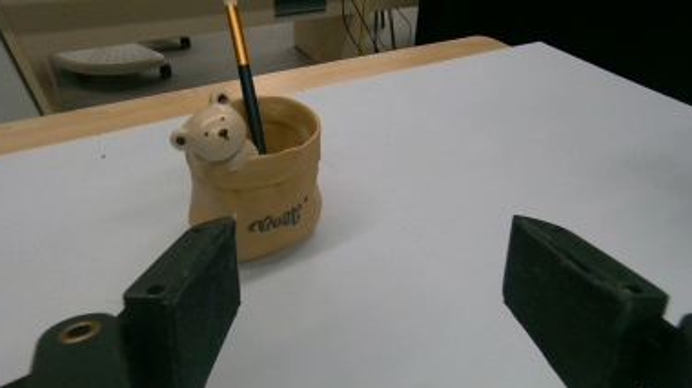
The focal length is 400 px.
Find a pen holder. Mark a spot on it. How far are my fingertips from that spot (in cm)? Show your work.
Where the fingertips would meet: at (365, 244), depth ~ 11.4 cm
Pen holder: at (255, 186), depth ~ 21.1 cm
Ahead = object depth - fingertip depth = 21.1 - 11.4 = 9.7 cm
Right of the fingertips ~ -5.0 cm
Down from the fingertips ~ -2.5 cm
Straight-line distance = sqrt(ahead**2 + right**2 + down**2) = sqrt(9.7**2 + (-5.0)**2 + (-2.5)**2) = 11.2 cm
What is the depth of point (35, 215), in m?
0.271
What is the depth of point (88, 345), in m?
0.061
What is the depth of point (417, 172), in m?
0.330
